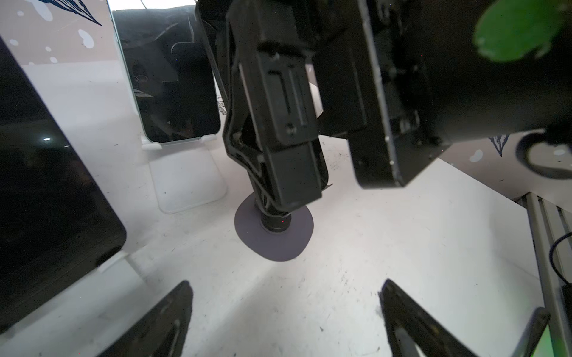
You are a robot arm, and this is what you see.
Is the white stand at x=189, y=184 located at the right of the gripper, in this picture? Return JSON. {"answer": false}
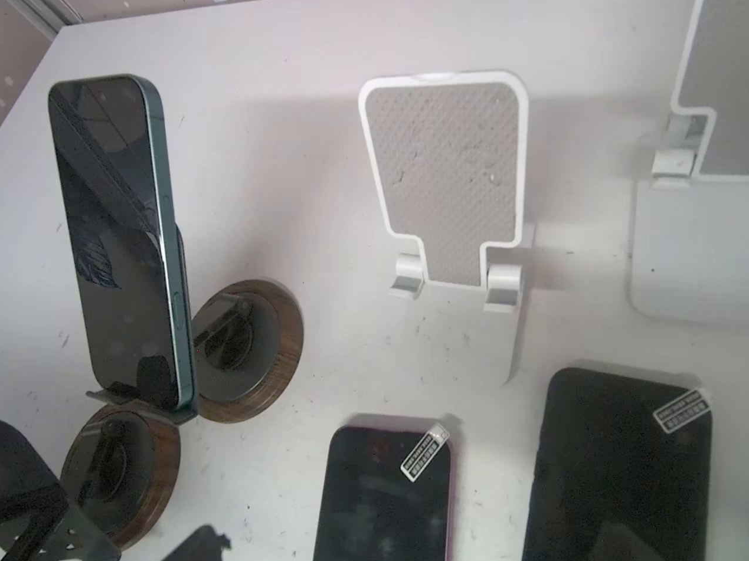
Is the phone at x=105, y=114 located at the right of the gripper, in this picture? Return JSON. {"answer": false}
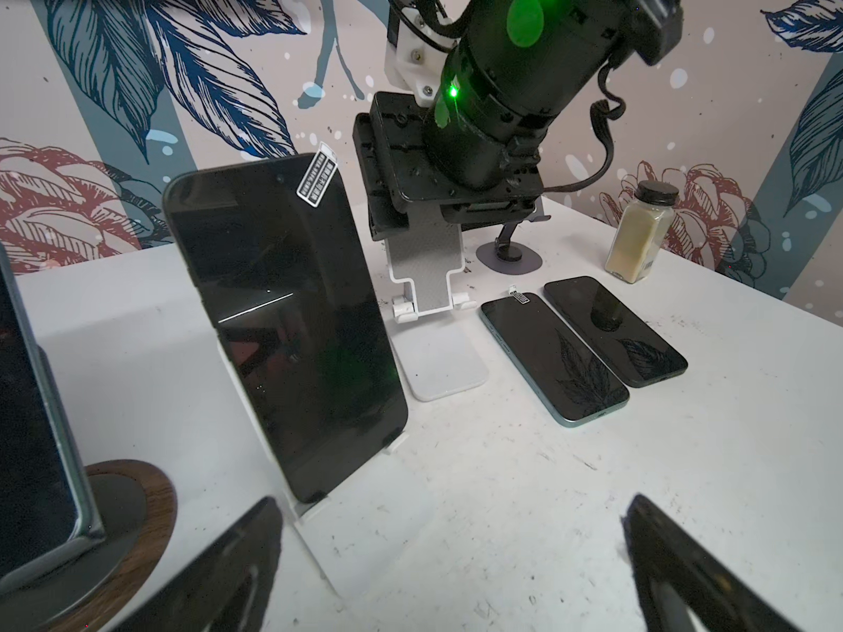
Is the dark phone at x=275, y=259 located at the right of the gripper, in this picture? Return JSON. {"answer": false}
